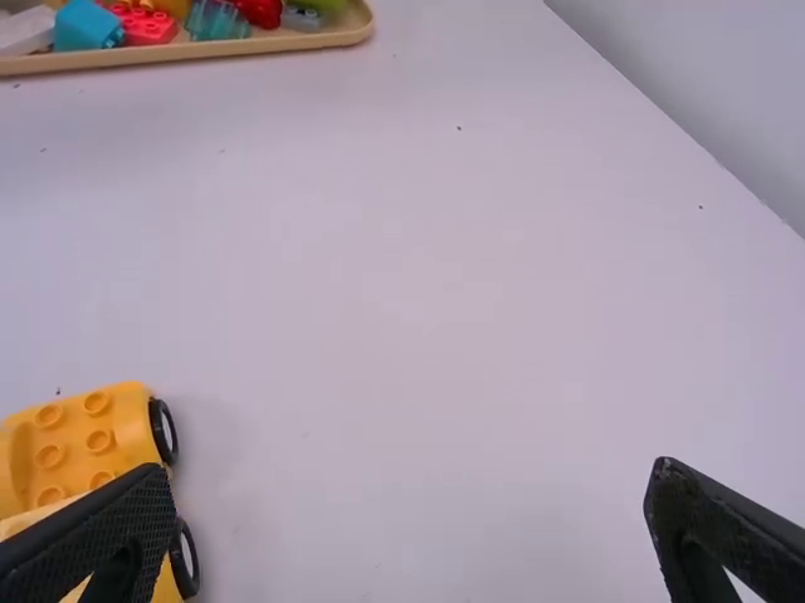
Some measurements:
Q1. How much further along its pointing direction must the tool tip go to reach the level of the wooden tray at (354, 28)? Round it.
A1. Roughly 16 in.

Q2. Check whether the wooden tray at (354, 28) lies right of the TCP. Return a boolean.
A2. False

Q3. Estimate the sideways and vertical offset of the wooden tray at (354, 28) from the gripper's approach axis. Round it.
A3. 2 in to the left, then 4 in up.

